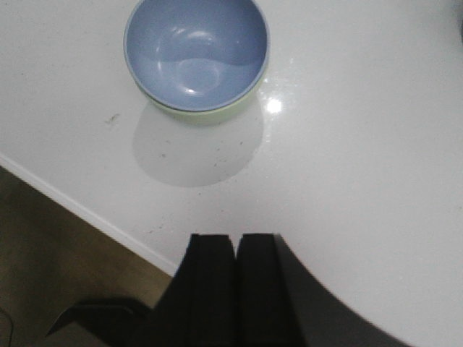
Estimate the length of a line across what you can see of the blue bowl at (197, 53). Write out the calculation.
Physical size ≈ 13.1 cm
Edges: (125, 56), (267, 56)
Apparent size = 267 − 125 = 142 px
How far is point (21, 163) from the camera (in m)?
0.377
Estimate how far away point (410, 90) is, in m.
0.389
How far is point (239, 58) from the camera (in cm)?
38.0
